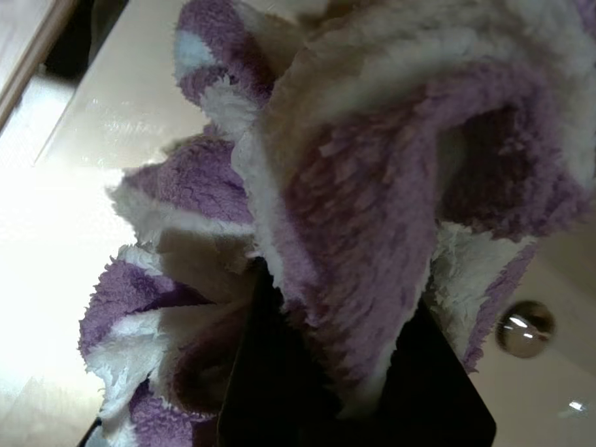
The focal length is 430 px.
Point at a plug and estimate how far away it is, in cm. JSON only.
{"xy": [525, 328], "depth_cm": 48.7}
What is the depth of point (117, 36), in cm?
31.5
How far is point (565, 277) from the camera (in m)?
0.478
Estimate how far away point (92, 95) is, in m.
0.319
